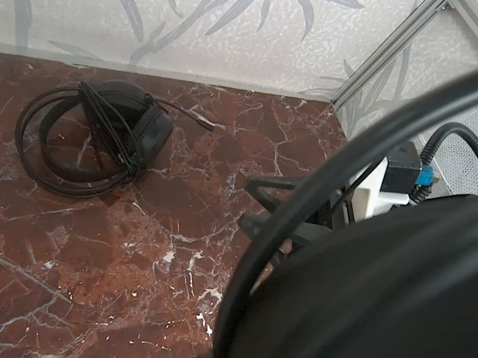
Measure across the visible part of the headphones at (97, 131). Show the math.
True size ≈ 23.4 cm
Endpoints: (24, 167), (163, 100)
Apparent size = √((163 − 24)² + (167 − 100)²) = 154 px
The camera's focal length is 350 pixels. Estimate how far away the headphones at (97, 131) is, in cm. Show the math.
Depth = focal length × true size ÷ apparent size = 350 × 23.4 ÷ 154 = 53.2 cm
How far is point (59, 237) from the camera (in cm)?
50.2
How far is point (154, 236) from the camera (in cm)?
56.8
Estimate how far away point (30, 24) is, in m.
0.612
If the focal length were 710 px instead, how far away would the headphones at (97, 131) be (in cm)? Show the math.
Depth = focal length × true size ÷ apparent size = 710 × 23.4 ÷ 154 = 107.9 cm
